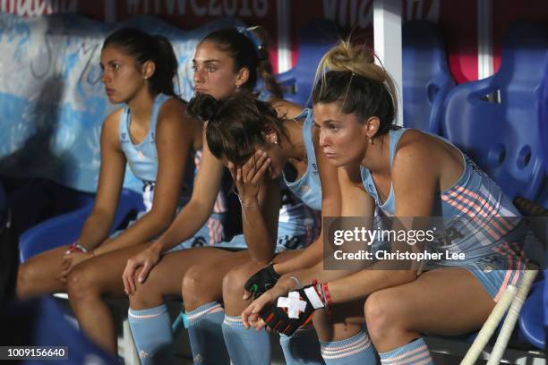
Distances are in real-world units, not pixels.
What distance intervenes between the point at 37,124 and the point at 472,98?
12.8ft

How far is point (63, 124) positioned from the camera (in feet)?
36.8

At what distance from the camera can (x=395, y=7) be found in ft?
24.1

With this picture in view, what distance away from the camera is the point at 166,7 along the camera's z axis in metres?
11.1

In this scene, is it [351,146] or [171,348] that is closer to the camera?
[351,146]

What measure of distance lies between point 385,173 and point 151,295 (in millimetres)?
1455

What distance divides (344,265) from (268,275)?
0.85 feet

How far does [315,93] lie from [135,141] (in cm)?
245

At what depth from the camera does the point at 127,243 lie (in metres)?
8.00

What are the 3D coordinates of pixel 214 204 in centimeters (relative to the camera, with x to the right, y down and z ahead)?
(-23, 8, 799)

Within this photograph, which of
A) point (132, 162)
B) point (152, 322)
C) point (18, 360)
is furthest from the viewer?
point (132, 162)

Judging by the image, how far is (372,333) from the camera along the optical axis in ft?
18.8

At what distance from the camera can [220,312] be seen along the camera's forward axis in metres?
7.05

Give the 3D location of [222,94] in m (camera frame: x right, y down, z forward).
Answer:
(-0.19, -0.33, 7.73)

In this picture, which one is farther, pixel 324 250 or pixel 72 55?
pixel 72 55

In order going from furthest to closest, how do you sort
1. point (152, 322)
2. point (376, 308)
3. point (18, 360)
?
1. point (152, 322)
2. point (376, 308)
3. point (18, 360)

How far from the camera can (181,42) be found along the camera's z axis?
1034cm

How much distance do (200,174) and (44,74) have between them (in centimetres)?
396

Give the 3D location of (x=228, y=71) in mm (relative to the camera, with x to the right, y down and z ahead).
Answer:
(-168, -414, 7773)

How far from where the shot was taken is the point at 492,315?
5.79 meters

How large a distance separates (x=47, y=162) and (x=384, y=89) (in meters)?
5.32

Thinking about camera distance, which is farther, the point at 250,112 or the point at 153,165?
the point at 153,165

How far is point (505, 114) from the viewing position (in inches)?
313
